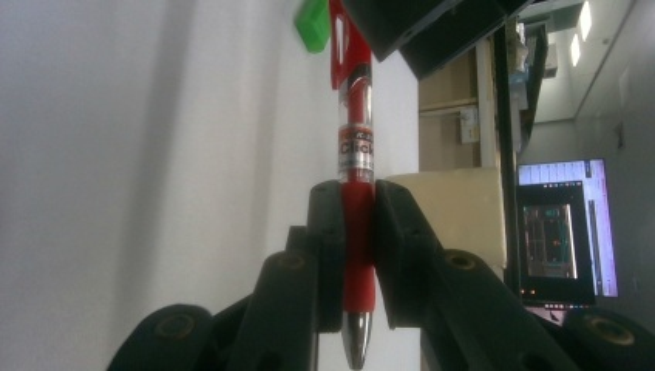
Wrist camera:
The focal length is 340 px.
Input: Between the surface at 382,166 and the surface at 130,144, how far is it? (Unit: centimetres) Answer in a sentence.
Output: Between the surface at 130,144 and the surface at 382,166, the distance is 27.6 centimetres.
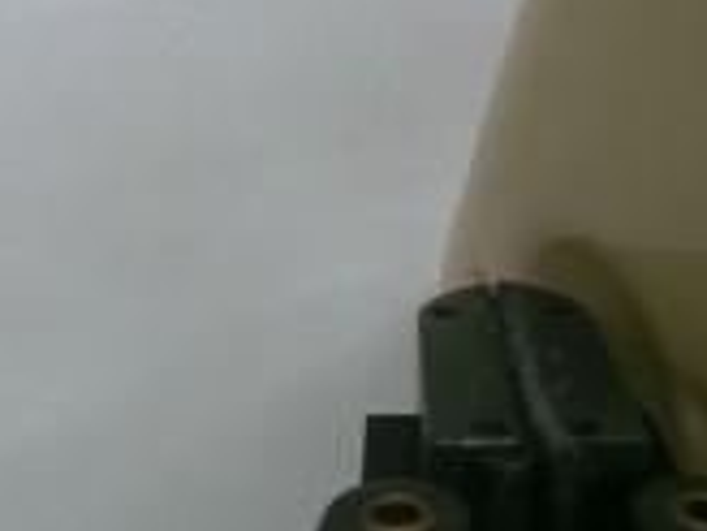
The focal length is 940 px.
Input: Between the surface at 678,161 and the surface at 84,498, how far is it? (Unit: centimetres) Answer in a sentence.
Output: Between the surface at 84,498 and the surface at 678,161, the distance is 9.0 centimetres.
